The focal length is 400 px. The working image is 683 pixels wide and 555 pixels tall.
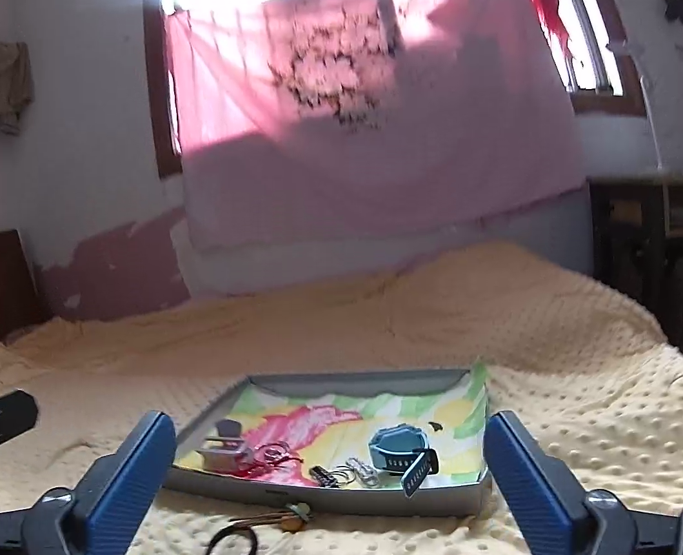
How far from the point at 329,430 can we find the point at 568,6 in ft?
5.28

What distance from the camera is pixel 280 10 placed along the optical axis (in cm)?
116.4

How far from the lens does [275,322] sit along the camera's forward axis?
1.12 metres

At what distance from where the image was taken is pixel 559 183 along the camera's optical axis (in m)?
1.08

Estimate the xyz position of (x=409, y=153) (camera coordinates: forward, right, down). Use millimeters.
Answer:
(1172, 209, -381)

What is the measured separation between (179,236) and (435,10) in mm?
1202

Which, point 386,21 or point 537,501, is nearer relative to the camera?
point 537,501

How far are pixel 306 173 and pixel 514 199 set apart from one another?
2.151 feet

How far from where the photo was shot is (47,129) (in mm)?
1338

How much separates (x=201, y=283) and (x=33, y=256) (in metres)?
0.97

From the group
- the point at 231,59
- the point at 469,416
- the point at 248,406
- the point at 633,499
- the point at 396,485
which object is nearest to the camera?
the point at 633,499

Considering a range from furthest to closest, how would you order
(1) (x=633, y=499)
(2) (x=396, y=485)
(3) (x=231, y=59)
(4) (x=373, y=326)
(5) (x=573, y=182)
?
1. (3) (x=231, y=59)
2. (5) (x=573, y=182)
3. (4) (x=373, y=326)
4. (2) (x=396, y=485)
5. (1) (x=633, y=499)

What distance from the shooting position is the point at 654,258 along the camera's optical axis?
78.2 cm

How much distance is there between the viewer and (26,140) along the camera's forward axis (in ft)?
4.45

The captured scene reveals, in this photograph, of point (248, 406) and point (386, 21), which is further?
point (386, 21)

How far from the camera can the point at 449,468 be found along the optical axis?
33.8cm

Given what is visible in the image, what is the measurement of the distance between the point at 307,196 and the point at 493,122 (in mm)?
637

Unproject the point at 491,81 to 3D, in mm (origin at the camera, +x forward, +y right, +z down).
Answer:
(1083, 473, -623)

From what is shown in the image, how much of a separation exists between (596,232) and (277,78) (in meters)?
1.16

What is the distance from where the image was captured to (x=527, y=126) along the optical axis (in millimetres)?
1079

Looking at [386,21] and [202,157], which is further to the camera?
[202,157]

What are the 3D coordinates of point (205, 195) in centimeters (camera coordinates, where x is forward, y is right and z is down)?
(129.8, -46.6, -28.9)

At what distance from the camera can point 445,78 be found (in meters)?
1.11
